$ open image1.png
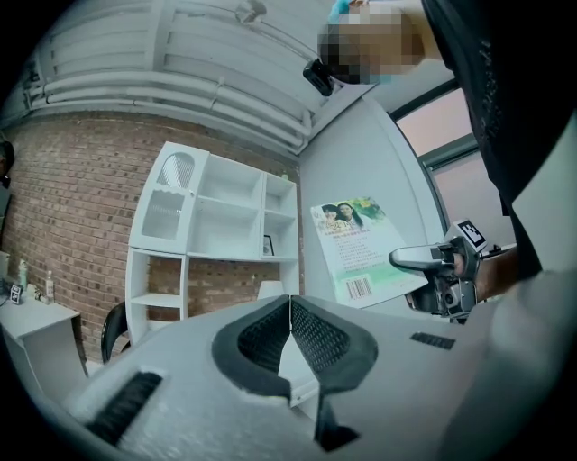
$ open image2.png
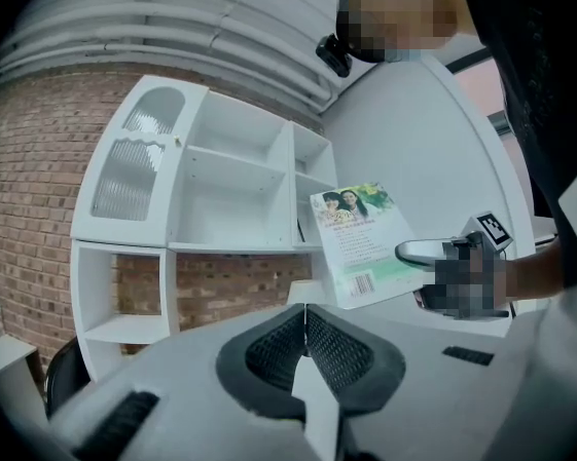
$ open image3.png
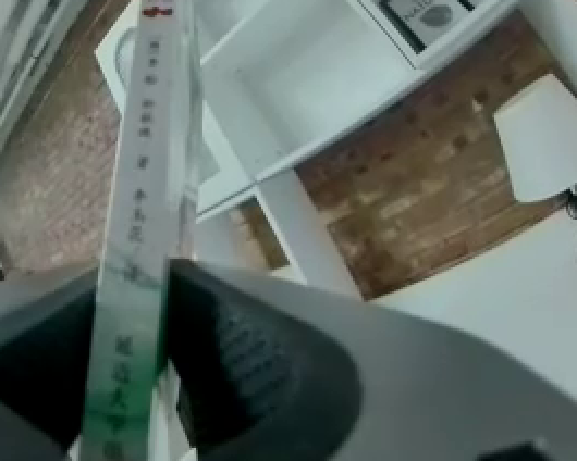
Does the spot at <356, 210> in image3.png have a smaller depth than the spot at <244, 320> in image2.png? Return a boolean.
false
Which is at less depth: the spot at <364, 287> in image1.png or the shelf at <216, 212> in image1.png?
spot at <364, 287> in image1.png
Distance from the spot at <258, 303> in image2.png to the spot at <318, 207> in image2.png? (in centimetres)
68.9
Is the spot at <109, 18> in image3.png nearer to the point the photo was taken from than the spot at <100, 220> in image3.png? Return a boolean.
true
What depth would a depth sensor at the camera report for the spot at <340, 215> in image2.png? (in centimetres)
23.8
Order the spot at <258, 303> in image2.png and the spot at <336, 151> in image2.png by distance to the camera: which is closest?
spot at <258, 303> in image2.png
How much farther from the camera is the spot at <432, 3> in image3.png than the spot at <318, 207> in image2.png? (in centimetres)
42.3
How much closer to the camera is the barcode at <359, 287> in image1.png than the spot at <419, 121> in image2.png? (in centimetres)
48.1
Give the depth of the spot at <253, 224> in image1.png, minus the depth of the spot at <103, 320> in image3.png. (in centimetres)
82.5
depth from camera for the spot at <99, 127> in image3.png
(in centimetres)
136.6
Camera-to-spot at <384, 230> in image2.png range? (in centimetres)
21.0
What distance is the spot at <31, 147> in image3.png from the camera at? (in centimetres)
171.1
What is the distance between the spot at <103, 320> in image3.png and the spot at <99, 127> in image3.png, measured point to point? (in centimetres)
160.9
